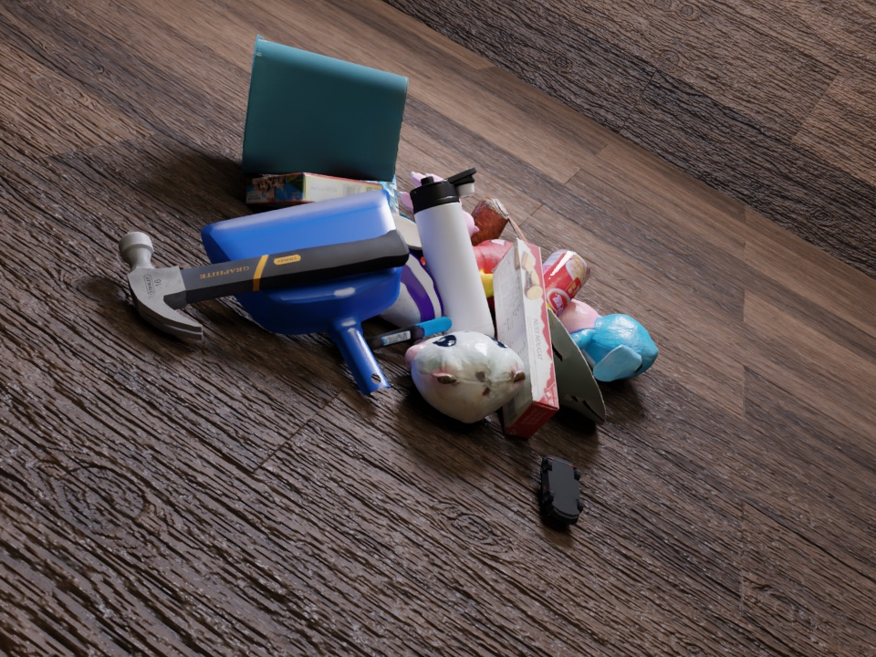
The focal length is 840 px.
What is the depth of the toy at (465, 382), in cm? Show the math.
Opposite edges: (410, 374), (526, 374)
Actual size across the line of sight ≈ 13.9 cm
Size in pixels = 526 - 410 = 116 px
Depth = focal length * actual size / size in pixels = 840 * 13.9 / 116 = 100.7 cm
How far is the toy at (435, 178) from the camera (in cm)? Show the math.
Opposite edges: (398, 203), (479, 228)
Actual size across the line of sight ≈ 14.4 cm
Size in pixels = sqrt((479 - 398)^2 + (228 - 203)^2) = 85 px
Depth = focal length * actual size / size in pixels = 840 * 14.4 / 85 = 142.3 cm
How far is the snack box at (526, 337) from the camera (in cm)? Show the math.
Opposite edges: (517, 239), (530, 437)
Actual size across the line of sight ≈ 25.6 cm
Size in pixels = sqrt((530 - 517)^2 + (437 - 239)^2) = 198 px
Depth = focal length * actual size / size in pixels = 840 * 25.6 / 198 = 108.6 cm
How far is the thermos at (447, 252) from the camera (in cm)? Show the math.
Opposite edges: (442, 179), (461, 330)
Actual size across the line of sight ≈ 20.3 cm
Size in pixels = sqrt((461 - 442)^2 + (330 - 179)^2) = 152 px
Depth = focal length * actual size / size in pixels = 840 * 20.3 / 152 = 112.2 cm
